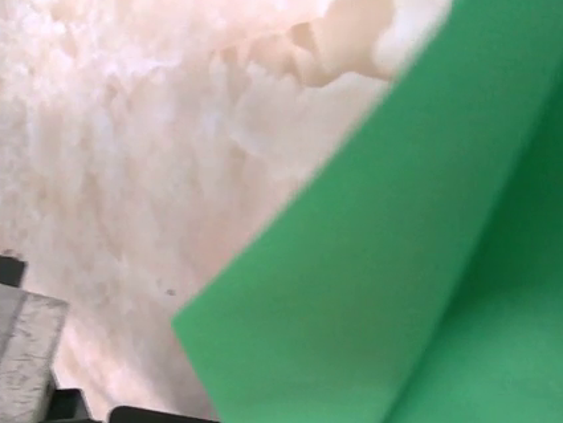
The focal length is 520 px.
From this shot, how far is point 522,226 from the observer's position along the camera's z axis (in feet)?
0.390

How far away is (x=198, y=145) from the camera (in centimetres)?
21.0

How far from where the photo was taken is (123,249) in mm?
255

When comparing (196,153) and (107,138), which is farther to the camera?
(107,138)

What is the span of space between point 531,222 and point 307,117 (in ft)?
0.248

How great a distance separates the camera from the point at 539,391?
11.5 cm

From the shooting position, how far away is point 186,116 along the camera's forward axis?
0.215m

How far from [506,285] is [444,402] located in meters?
0.034

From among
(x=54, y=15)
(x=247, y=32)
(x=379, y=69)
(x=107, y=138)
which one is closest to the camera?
(x=379, y=69)

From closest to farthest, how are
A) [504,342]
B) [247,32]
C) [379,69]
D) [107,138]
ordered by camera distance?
1. [504,342]
2. [379,69]
3. [247,32]
4. [107,138]

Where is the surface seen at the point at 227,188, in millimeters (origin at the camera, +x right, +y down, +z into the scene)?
(-20, -8, 196)

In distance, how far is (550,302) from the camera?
114mm

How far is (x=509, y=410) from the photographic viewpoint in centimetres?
11.9

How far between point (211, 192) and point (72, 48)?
156mm

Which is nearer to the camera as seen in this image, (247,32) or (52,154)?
(247,32)

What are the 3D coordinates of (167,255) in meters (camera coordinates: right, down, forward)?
(-0.050, 0.019, 0.226)

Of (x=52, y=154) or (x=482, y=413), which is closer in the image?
(x=482, y=413)

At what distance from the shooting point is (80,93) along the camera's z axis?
289 millimetres

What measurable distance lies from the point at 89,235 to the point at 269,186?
0.483 feet

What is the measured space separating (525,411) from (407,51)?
0.094m

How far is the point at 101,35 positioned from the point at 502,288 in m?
0.232

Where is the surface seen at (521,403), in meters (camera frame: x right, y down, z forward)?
(0.055, 0.044, 0.118)

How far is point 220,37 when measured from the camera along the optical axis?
0.654 feet
